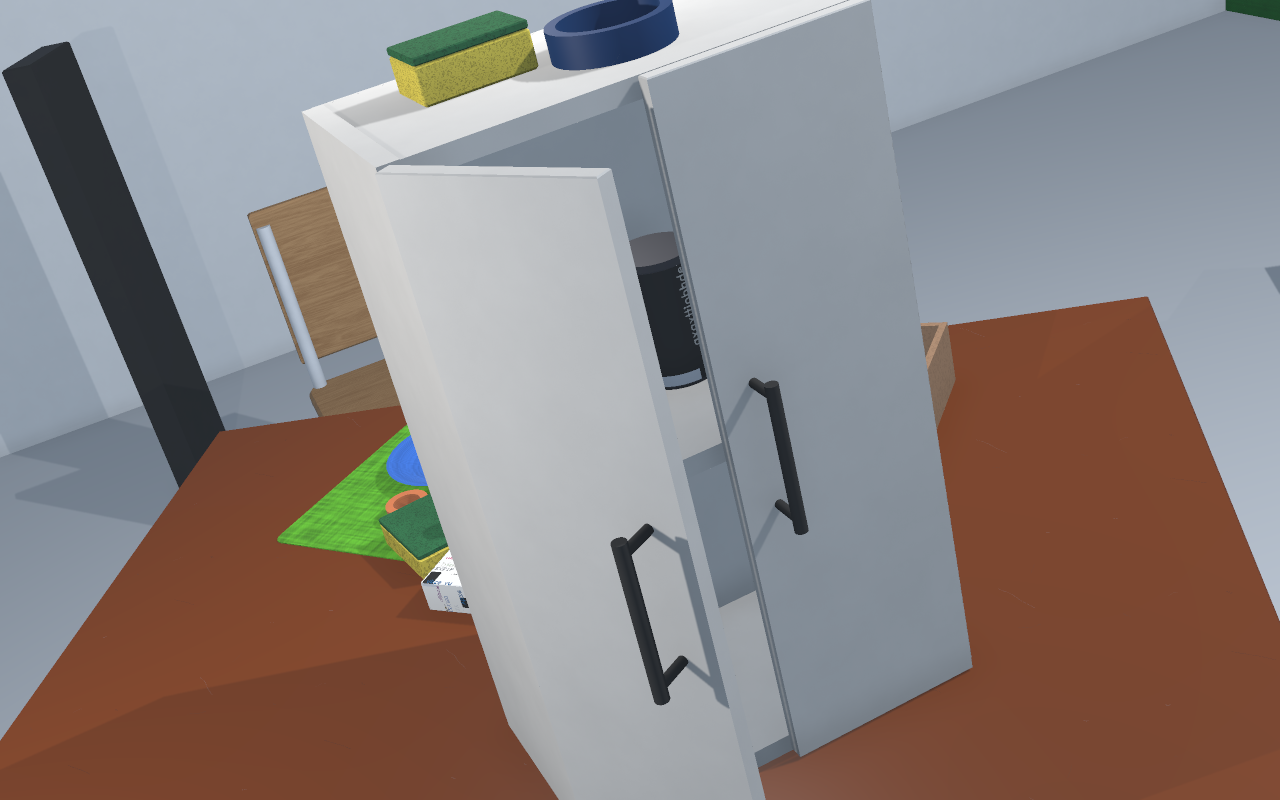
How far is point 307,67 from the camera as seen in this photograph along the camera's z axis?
14.069 feet

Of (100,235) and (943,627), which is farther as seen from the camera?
(100,235)

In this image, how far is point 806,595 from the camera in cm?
119.8

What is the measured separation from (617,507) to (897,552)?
34.0cm

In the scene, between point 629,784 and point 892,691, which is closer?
point 629,784

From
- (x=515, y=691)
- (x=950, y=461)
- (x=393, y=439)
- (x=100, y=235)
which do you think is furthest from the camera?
(x=100, y=235)

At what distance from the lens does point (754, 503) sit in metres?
1.145

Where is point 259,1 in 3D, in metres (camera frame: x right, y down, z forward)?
(-1.047, -1.097, 4.176)

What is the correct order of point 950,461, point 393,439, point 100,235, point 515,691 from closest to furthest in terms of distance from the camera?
point 515,691 < point 950,461 < point 393,439 < point 100,235

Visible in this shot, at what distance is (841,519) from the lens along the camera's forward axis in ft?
3.895

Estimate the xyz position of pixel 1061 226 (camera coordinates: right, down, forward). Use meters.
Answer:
(1.146, -0.472, 4.125)

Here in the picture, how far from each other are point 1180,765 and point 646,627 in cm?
47.1

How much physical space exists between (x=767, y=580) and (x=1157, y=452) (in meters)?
0.562

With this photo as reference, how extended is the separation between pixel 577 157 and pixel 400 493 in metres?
0.669

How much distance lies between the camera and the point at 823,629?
1218mm

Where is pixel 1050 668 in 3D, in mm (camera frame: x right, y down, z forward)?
(348, 228, 1286)

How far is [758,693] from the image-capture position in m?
1.317

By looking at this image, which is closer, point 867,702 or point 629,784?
point 629,784

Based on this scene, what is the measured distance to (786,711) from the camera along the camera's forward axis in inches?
48.88

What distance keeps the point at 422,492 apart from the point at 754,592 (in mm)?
484

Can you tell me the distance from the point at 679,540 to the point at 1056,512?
0.652m

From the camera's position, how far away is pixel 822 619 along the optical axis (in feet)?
3.983

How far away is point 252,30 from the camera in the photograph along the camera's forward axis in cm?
419.7
